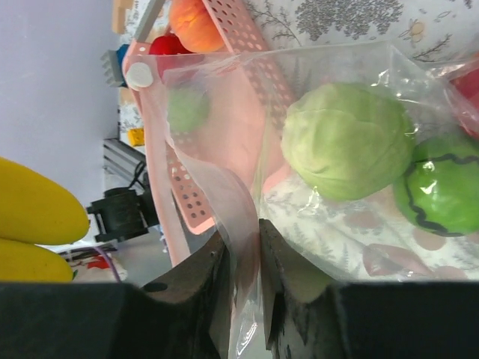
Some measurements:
Operator: If you push the pale green cabbage at pixel 346,139 sideways from its right side, as seen from the camera, does it move away from the gripper or toward the gripper?
Robot: toward the gripper
Operator: If you stood in front of the camera facing into its lens, which hand would be on the side of the pale green cabbage at pixel 346,139: right or left?
Robot: left
